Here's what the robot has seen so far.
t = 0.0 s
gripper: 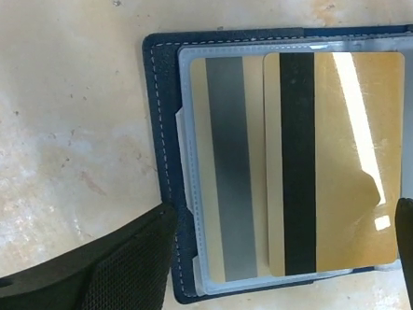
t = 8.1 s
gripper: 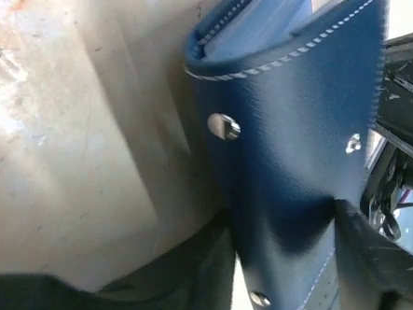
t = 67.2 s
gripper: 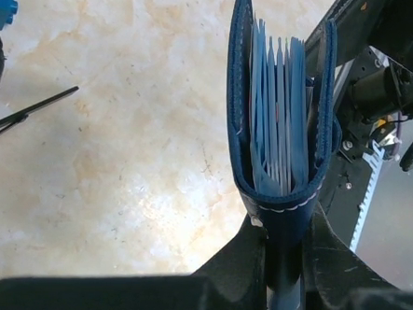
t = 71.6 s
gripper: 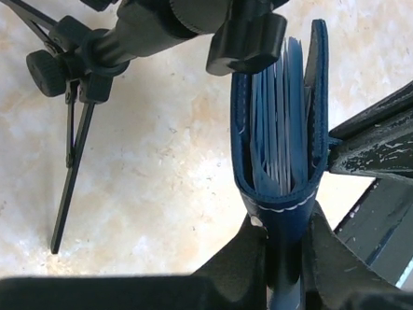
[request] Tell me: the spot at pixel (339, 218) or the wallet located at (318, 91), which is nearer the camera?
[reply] The wallet located at (318, 91)
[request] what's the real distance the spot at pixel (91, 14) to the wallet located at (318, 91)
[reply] Approx. 0.210 m
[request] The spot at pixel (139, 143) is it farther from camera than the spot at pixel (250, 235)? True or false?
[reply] True
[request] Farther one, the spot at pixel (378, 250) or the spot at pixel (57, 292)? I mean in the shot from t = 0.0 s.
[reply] The spot at pixel (378, 250)
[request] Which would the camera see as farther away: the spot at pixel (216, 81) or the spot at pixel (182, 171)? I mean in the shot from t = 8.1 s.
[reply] The spot at pixel (182, 171)
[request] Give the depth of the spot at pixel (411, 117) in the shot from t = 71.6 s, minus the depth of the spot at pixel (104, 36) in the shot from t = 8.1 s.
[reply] 0.044 m
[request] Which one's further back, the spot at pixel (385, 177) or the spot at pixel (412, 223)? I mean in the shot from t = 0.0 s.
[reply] The spot at pixel (385, 177)
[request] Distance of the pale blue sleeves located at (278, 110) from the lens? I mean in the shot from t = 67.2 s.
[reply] Approx. 0.104 m
